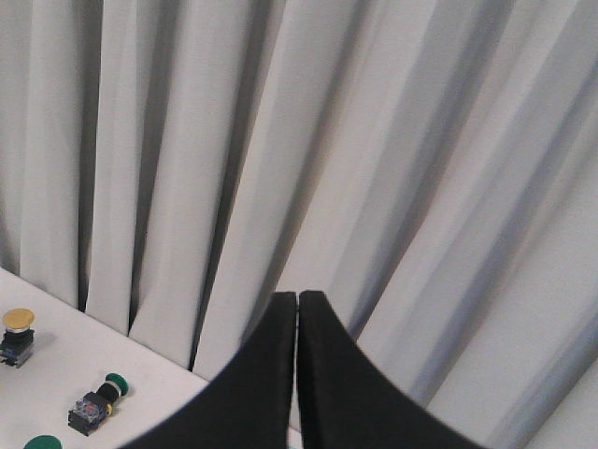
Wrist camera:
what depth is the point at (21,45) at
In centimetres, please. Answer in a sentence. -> The range from the camera to the point at (21,45) is 65 centimetres.
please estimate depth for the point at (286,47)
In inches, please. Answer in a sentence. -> The point at (286,47) appears at a camera distance of 19 inches.
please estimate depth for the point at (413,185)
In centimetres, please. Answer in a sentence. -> The distance from the camera to the point at (413,185) is 53 centimetres.
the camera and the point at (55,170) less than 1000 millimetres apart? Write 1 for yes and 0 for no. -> 1
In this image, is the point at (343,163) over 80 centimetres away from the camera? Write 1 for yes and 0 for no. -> 0
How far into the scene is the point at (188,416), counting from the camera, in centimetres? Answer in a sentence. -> The camera is separated from the point at (188,416) by 6 centimetres.
